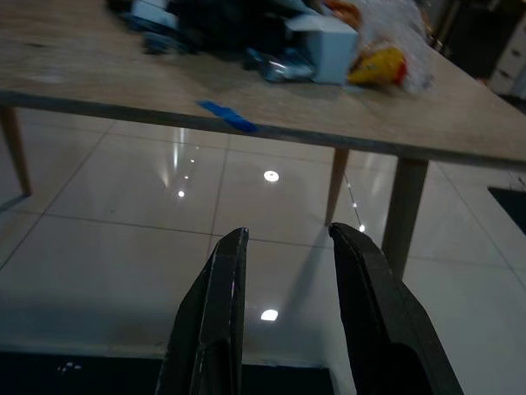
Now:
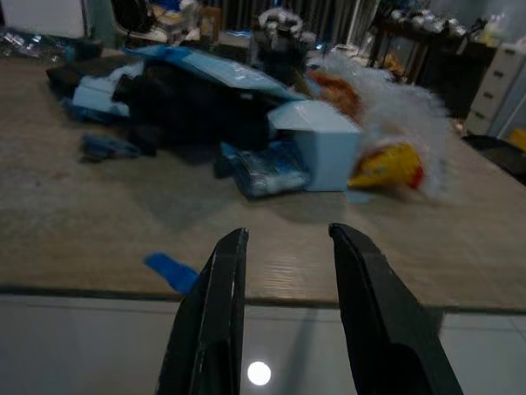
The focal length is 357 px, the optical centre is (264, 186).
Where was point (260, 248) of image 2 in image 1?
[276, 106]
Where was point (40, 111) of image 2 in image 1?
[105, 22]
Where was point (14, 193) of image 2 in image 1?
[103, 65]
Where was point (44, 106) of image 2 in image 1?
[108, 20]
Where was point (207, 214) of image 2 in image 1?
[238, 87]
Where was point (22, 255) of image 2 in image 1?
[118, 93]
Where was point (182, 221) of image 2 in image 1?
[220, 89]
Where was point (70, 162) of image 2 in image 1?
[136, 53]
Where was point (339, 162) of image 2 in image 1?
[339, 57]
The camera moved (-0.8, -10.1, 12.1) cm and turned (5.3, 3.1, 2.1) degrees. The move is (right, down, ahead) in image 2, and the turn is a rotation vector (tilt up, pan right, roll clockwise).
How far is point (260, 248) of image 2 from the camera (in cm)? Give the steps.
Match in image 1: (276, 106)
Lens distortion: small
Without the rotation = (276, 106) rotated by (-5.3, -3.1, -2.1) degrees = (254, 140)
Parallax in y = 140 − 248 = -108 px
Pixels from centre = 140 − 186 = -46 px
Depth = (focal length × move down − pixels from centre × move ahead) / parallax = (357 × (-10.1) − (-46) × 12.1) / (-108) = (-3605.7 − (-556.6)) / (-108) = -3049.1 / (-108) = 28.2 cm
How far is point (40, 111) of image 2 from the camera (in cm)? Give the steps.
Match in image 1: (105, 22)
Lens distortion: small
Without the rotation = (105, 22) rotated by (-5.3, -3.1, -2.1) degrees = (82, 63)
Parallax in y = 63 − 111 = -48 px
Pixels from centre = 63 − 186 = -123 px
Depth = (focal length × move down − pixels from centre × move ahead) / parallax = (357 × (-10.1) − (-123) × 12.1) / (-48) = (-3605.7 − (-1488.3)) / (-48) = -2117.4 / (-48) = 44.1 cm
